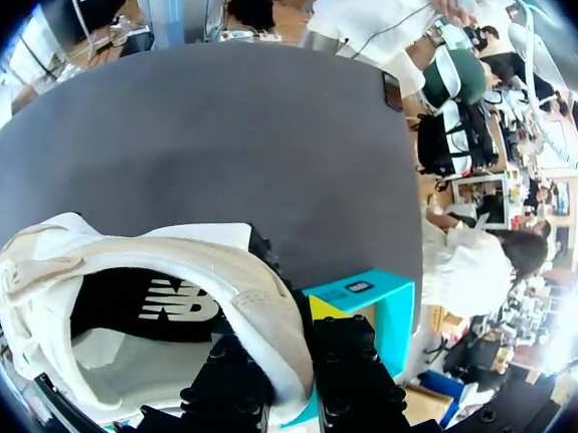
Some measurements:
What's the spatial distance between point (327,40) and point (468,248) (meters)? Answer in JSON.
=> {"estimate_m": 0.986}
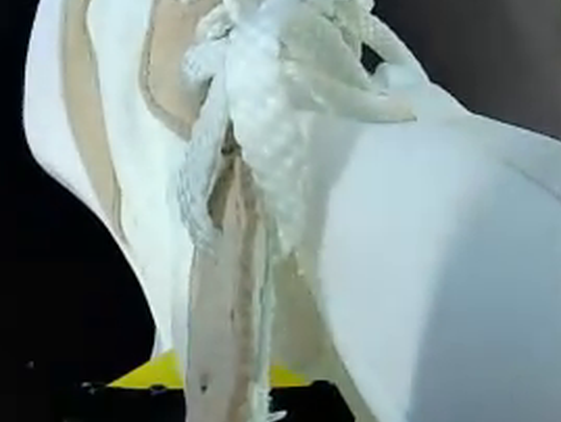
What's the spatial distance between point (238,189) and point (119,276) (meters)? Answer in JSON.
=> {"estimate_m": 0.098}
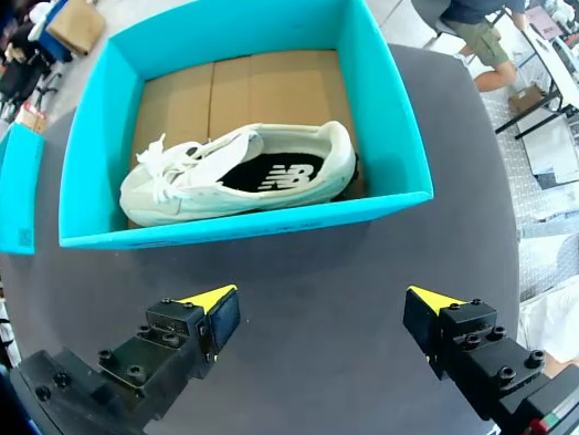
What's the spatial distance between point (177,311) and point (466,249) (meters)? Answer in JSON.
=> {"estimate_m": 0.381}
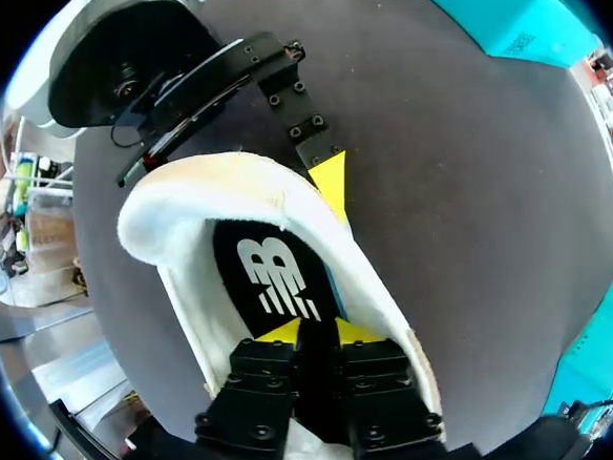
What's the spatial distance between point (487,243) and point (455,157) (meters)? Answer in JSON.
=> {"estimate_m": 0.075}
